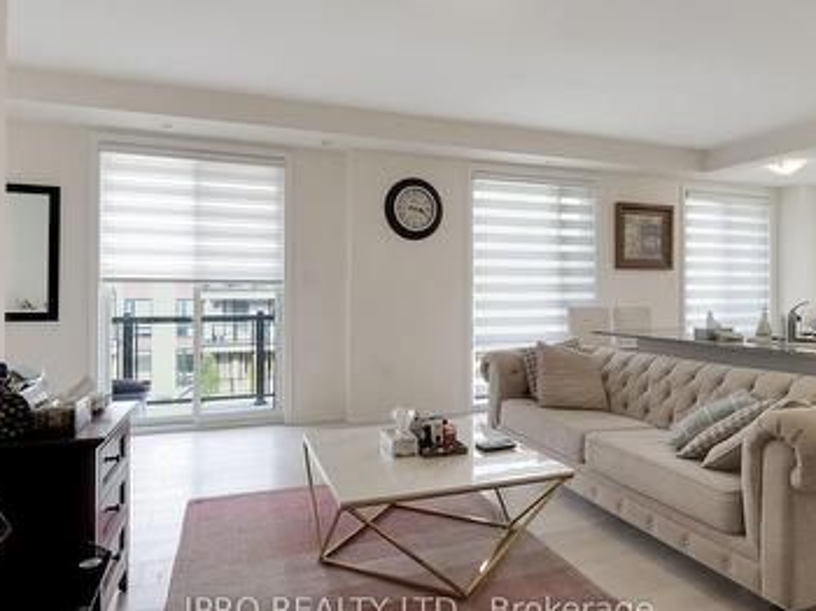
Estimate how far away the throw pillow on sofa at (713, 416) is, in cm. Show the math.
Edges: (668, 443), (747, 391)
Actual size ~ 41.0 cm
Size in pixels = sqrt((747 - 668)**2 + (443 - 391)**2) = 95 px
Focal length ~ 590 px
Distance = focal length * actual size / size in pixels = 590 * 41.0 / 95 = 254.6 cm
